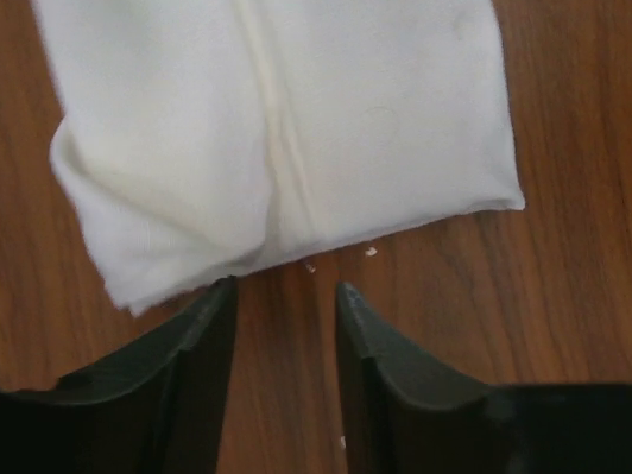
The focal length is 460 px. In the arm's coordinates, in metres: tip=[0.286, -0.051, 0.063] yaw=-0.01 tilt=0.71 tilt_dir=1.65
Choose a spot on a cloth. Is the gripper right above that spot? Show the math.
Cloth: pixel (283, 94)
Spot straight below the gripper: (296, 261)
Offset right in the image ≈ -0.005 m
Offset up in the image ≈ 0.067 m
Image right, in the arm's axes = (cos(yaw), sin(yaw)) = (cos(-0.01), sin(-0.01)) = (1.000, -0.010)
Image up, in the arm's axes = (-sin(yaw), cos(yaw)) = (0.010, 1.000)
Move = offset right * image right + offset up * image up = -0.005 * (1.000, -0.010) + 0.067 * (0.010, 1.000) = (-0.004, 0.067) m
Target = tip + move = (0.286, -0.051) + (-0.004, 0.067) = (0.282, 0.016) m
Distance to move = sqrt((-0.004)^2 + 0.067^2) = 0.067 m
Lined up (within 0.02 m)? 0.067 >= 0.02, so no
